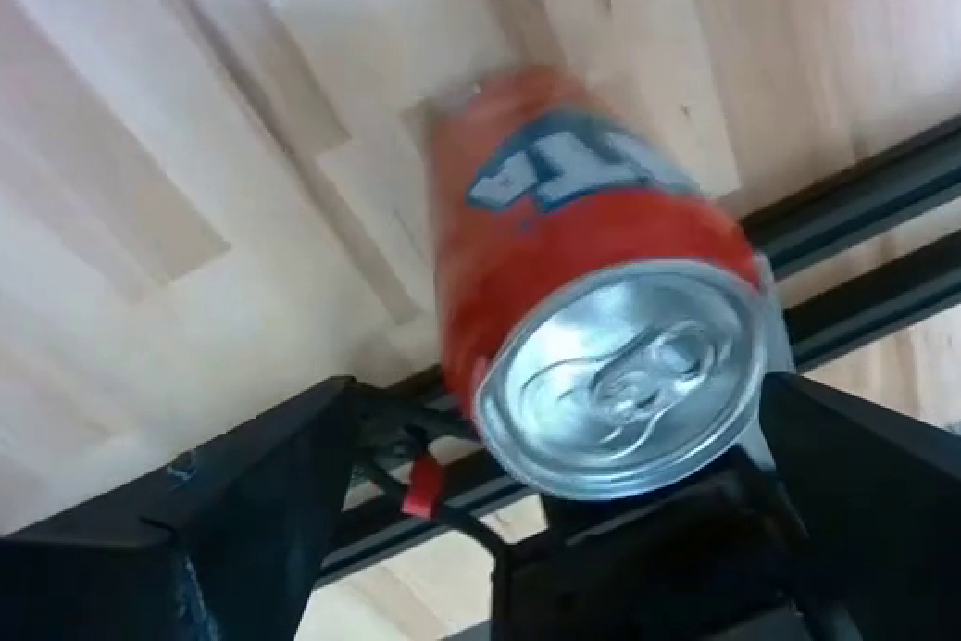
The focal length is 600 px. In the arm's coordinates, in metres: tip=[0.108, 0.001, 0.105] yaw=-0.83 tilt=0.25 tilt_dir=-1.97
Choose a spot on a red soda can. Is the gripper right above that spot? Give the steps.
Red soda can: at (602, 306)
Spot straight below the gripper: (510, 166)
Offset right in the picture ≈ 0.003 m
Offset up in the picture ≈ 0.020 m, after correcting for the viewing angle (in raw pixels, the point is below the landing spot)
Picture right, in the arm's axes = (cos(yaw), sin(yaw)) = (cos(-0.83), sin(-0.83)) = (0.675, -0.738)
Picture up, in the arm's axes = (-sin(yaw), cos(yaw)) = (0.738, 0.675)
Move = offset right × picture right + offset up × picture up = 0.003 × (0.675, -0.738) + 0.020 × (0.738, 0.675) = (0.017, 0.011) m
Goal = tip + move = (0.108, 0.001) + (0.017, 0.011) = (0.125, 0.012) m
Length of the move = √(0.017² + 0.011²) = 0.02025 m
Lined up (within 0.02 m)? 0.02025 ≥ 0.02, so no
